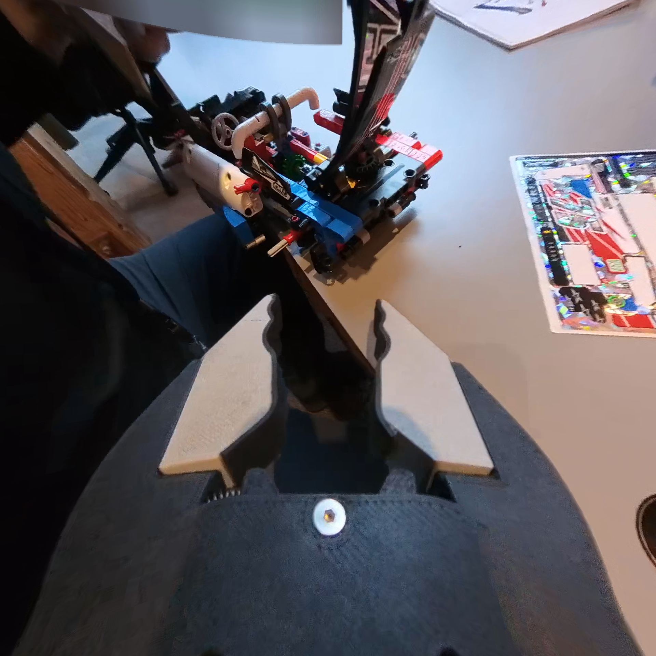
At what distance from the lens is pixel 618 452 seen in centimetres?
12.9

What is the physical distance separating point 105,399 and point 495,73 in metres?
0.46

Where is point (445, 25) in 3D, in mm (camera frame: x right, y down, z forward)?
(150, -387, 352)

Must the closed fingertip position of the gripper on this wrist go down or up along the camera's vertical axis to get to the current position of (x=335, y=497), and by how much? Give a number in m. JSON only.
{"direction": "down", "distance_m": 0.048}

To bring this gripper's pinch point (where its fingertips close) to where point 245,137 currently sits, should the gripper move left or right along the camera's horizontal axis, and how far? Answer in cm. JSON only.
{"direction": "left", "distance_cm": 5.1}

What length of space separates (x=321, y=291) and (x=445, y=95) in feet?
0.86

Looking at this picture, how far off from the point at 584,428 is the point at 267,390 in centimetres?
15.7

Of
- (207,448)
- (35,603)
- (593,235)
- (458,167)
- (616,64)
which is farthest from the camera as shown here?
(616,64)

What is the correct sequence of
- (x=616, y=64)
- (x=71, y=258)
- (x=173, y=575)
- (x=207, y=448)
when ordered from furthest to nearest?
(x=616, y=64) > (x=71, y=258) > (x=207, y=448) > (x=173, y=575)

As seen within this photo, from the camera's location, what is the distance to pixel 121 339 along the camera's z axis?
209 millimetres

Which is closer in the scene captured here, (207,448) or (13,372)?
(207,448)

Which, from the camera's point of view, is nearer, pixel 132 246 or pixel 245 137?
pixel 245 137

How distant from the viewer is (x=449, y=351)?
6.36 inches

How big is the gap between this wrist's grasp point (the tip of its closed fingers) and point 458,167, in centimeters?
18.0

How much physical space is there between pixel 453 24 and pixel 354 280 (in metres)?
0.41

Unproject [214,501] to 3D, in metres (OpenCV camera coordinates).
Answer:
(-0.022, 0.033, 0.053)

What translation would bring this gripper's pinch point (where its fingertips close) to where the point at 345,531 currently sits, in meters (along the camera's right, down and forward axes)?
(0.003, 0.050, -0.104)

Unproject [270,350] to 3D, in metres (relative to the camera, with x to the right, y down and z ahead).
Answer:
(-0.021, 0.008, 0.100)

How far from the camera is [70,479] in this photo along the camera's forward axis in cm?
15.2

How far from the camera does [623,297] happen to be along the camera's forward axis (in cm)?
16.2

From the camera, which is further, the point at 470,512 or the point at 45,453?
the point at 45,453

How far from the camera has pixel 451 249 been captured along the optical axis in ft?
0.64

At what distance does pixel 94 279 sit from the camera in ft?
0.71

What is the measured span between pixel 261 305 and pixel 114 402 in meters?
0.14

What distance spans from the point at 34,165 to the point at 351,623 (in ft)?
4.03

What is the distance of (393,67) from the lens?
117 mm

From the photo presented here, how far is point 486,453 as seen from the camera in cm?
6.5
